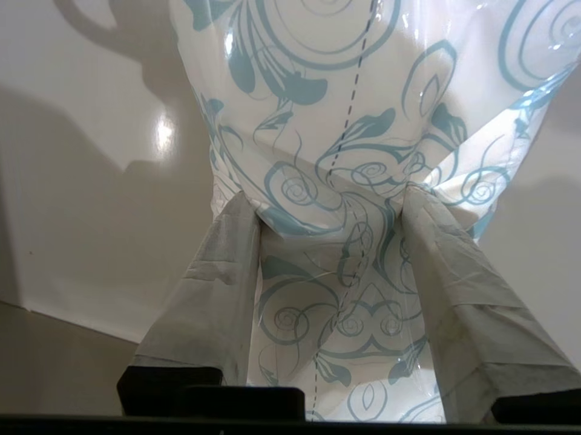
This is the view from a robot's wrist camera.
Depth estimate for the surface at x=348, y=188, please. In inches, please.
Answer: 4.7
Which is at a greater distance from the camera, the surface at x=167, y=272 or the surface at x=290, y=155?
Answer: surface at x=167, y=272
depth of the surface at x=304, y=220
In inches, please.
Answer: 4.6
